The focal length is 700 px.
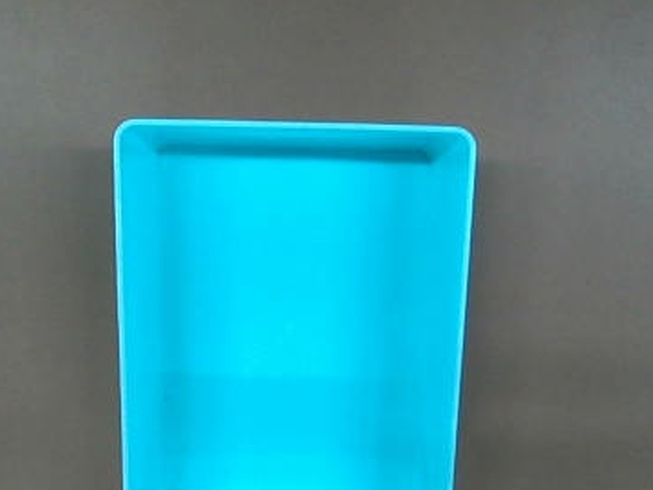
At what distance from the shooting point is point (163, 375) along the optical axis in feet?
1.861

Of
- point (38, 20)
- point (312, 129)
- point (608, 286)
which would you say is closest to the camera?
point (312, 129)

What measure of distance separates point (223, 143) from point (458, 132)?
18.9 cm

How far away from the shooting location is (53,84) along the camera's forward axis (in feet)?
1.818

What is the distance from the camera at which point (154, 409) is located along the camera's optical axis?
1.781 ft

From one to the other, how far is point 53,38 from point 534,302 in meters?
0.439

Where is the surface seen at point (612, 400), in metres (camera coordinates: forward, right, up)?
(0.596, 0.245, -0.134)

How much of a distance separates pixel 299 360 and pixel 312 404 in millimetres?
39

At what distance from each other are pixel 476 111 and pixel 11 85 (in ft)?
1.201

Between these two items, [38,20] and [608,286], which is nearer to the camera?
[38,20]

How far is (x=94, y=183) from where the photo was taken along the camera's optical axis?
1.843 feet

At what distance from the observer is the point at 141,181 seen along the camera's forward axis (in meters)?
0.514

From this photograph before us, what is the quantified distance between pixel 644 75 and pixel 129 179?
1.336 ft

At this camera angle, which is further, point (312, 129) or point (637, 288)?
point (637, 288)

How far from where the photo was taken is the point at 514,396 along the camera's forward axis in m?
0.592

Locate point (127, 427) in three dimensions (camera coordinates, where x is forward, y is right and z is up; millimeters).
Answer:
(471, -138, -127)

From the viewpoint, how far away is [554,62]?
22.50 inches

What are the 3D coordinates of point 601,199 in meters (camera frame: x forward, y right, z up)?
(0.582, 0.223, 0.036)

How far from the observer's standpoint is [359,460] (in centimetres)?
58.2

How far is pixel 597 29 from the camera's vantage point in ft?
1.873

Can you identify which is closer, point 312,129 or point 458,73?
point 312,129

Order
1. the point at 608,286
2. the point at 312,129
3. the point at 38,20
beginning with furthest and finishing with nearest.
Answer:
the point at 608,286
the point at 38,20
the point at 312,129

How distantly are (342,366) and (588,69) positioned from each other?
30.6 cm
